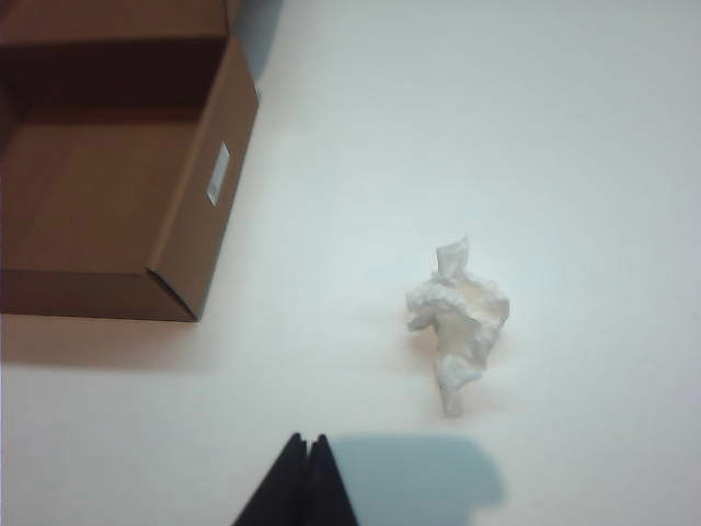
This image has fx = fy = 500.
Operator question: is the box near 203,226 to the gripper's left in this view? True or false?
True
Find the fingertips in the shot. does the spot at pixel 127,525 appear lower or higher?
Lower
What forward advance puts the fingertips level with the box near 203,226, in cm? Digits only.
19.6
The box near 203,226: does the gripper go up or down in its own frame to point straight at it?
down
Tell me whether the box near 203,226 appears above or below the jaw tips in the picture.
Above
